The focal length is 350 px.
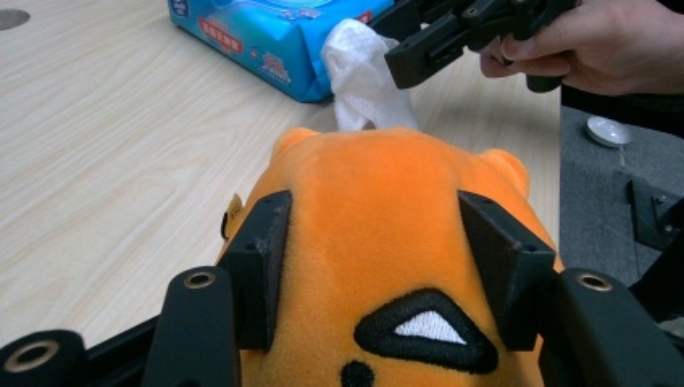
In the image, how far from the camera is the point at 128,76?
0.287m

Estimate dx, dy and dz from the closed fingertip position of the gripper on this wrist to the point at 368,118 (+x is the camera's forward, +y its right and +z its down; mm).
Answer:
(118, 8, -56)

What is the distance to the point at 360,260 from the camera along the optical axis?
80 millimetres

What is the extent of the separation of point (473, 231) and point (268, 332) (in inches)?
2.07

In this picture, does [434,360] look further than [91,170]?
No

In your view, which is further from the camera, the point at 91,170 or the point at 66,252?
the point at 91,170

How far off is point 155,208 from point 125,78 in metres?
0.149

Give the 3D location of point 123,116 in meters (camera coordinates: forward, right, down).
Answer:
(0.254, -0.159, -0.056)

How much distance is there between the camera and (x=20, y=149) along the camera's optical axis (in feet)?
0.735

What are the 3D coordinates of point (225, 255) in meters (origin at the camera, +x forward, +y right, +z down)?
(0.070, -0.023, 0.013)

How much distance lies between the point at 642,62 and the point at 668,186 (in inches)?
53.36

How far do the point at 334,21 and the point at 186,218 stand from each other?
0.571ft

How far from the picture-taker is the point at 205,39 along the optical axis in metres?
0.314

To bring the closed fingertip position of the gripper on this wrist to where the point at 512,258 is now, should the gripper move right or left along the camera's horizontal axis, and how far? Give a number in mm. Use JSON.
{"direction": "right", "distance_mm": 24}

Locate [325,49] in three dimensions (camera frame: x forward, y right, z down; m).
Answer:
(0.209, -0.009, -0.086)

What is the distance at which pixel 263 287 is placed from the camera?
0.071 metres

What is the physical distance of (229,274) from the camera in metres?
0.070

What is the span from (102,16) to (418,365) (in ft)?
1.428

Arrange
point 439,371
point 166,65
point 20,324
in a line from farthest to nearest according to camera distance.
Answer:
point 166,65 > point 20,324 > point 439,371

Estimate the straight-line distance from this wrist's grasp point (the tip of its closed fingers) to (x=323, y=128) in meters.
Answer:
0.164

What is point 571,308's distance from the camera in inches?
2.40

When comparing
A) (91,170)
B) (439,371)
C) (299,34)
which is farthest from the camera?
(299,34)

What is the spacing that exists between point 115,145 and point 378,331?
0.770ft

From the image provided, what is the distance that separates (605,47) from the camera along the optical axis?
8.01 inches

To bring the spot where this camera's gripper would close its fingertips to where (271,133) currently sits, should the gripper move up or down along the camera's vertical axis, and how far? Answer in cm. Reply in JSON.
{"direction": "up", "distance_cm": 5.1}

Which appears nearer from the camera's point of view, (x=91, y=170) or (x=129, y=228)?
(x=129, y=228)

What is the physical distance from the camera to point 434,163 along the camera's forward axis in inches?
3.90
